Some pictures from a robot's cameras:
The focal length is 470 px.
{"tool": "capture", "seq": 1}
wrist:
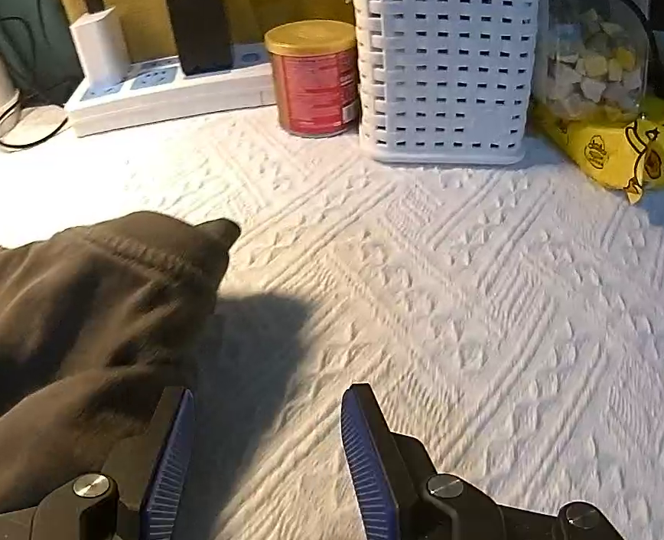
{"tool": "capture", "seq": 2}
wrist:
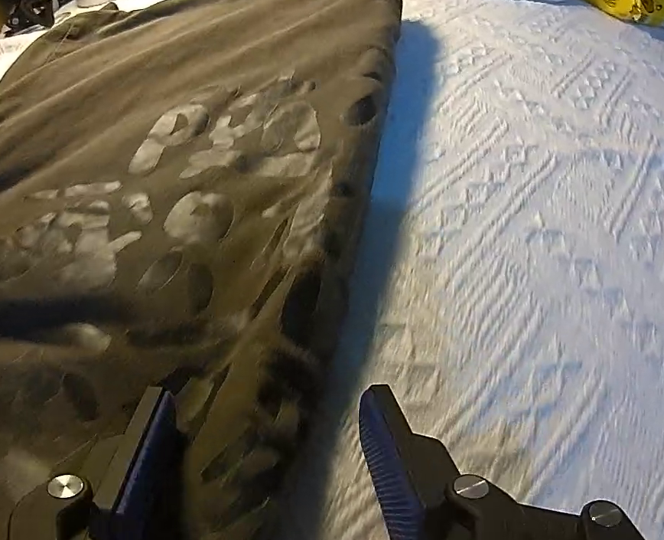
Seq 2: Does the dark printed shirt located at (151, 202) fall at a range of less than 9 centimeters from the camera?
No

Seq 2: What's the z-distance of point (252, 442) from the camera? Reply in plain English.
10.9 centimeters.

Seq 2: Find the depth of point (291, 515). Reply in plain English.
I'd estimate 11.1 centimeters.

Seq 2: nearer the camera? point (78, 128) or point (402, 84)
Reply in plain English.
Point (78, 128) is nearer the lens.

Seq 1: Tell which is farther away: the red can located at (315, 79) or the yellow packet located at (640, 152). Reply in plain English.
The red can is more distant.

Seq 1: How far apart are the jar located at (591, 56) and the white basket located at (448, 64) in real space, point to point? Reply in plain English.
They're about 8.3 centimeters apart.

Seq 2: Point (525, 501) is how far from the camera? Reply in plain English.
The camera is 10.8 centimeters from point (525, 501).

